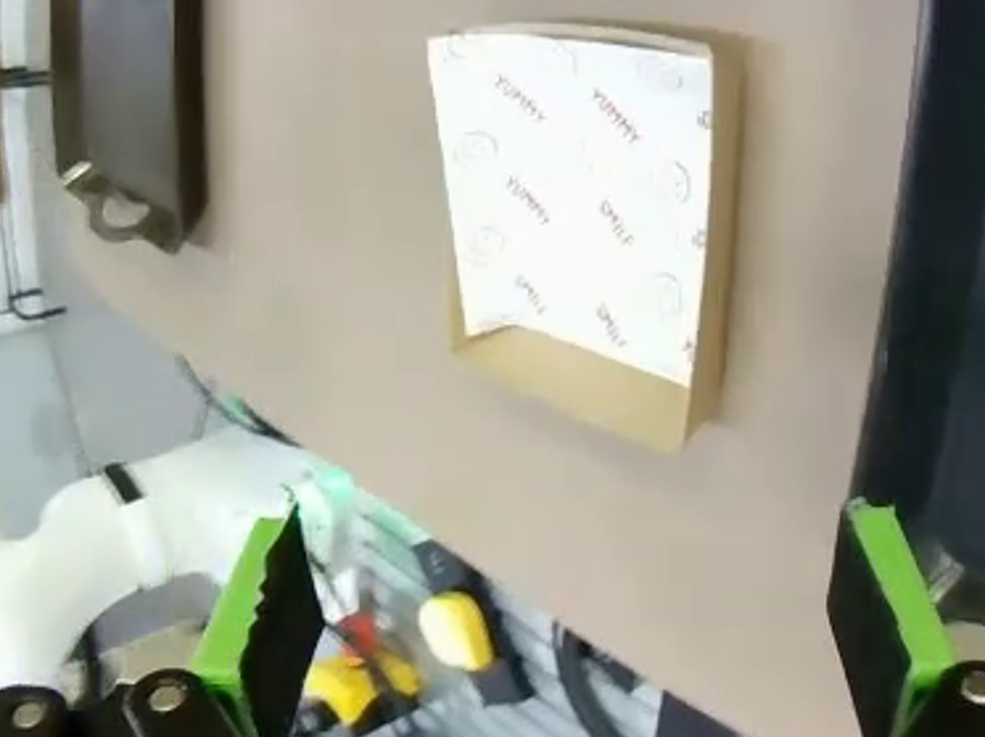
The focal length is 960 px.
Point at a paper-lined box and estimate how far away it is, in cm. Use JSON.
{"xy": [587, 138], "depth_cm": 37.2}
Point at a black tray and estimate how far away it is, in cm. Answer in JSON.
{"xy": [122, 14], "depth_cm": 68.3}
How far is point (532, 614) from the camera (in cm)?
71.0
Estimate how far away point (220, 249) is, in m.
0.624
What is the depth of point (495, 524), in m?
0.469
